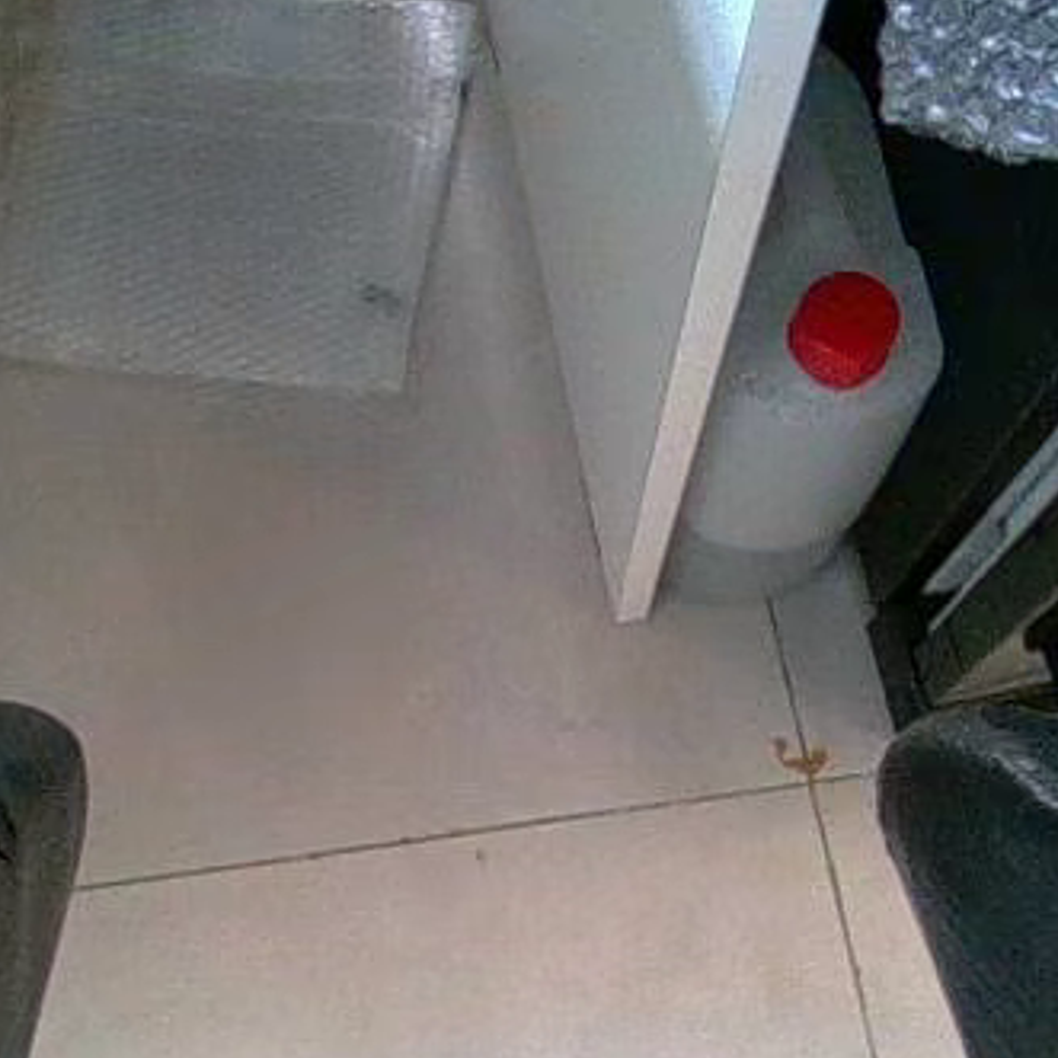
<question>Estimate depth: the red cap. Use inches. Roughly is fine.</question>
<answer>Close to 20 in.</answer>
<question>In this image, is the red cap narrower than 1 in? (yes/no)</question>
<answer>No.</answer>
